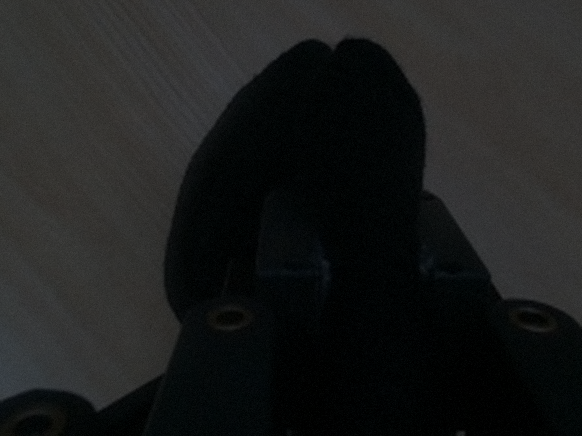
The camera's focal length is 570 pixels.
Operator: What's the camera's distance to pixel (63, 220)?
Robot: Roughly 174 millimetres.
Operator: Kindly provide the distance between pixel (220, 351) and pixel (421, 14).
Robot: Roughly 185 millimetres.
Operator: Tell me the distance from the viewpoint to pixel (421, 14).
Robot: Roughly 215 millimetres.
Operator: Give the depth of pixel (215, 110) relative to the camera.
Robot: Roughly 193 millimetres.
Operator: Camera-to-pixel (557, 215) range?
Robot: Roughly 183 millimetres.
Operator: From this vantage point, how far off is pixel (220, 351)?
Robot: Roughly 67 millimetres.
